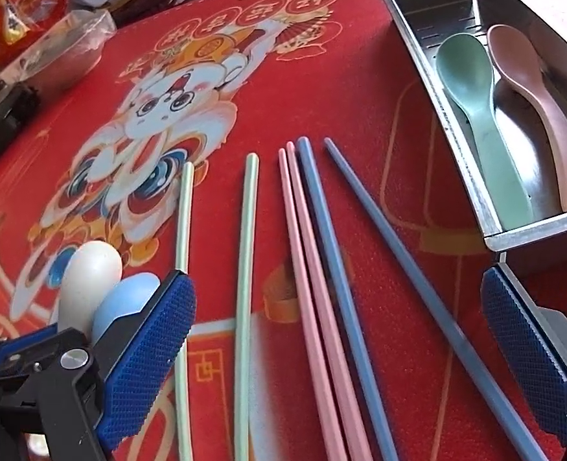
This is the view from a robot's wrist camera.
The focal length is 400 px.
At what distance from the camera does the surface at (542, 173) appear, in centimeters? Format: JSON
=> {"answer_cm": 16.8}
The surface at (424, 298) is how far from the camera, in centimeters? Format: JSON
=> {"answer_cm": 16.0}
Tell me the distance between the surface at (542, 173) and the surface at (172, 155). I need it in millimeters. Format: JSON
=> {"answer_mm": 264}
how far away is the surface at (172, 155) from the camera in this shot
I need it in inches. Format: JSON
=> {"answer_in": 12.3}
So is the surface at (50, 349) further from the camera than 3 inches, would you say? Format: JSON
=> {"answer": true}
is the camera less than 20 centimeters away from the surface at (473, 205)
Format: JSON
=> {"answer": true}
